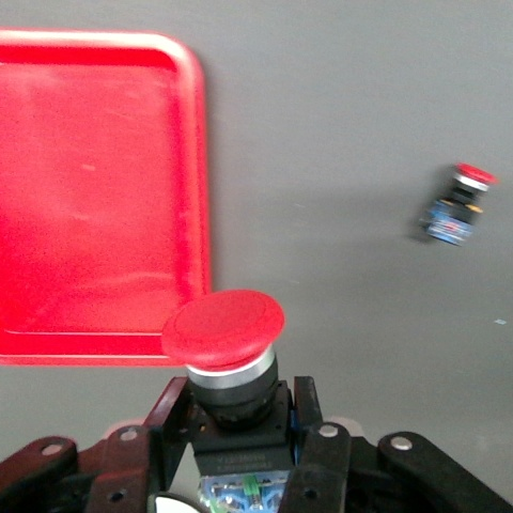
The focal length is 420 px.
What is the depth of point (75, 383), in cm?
50.8
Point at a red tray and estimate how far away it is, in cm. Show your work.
Pixel: (64, 152)
Opposite edges: (66, 32), (66, 363)
Span in the image = 363 - 32 = 331 px
Real span ≈ 33.8 cm
Depth = focal length · real span / span in the image = 420 · 33.8 / 331 = 42.9 cm
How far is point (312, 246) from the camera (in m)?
0.45
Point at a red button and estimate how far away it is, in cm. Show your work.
Pixel: (226, 328)
Opposite edges: (163, 344), (283, 317)
Span in the image = √((283 - 163)² + (344 - 317)²) = 123 px
Real span ≈ 4.0 cm
Depth = focal length · real span / span in the image = 420 · 4.0 / 123 = 13.7 cm
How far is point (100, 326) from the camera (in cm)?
47.6
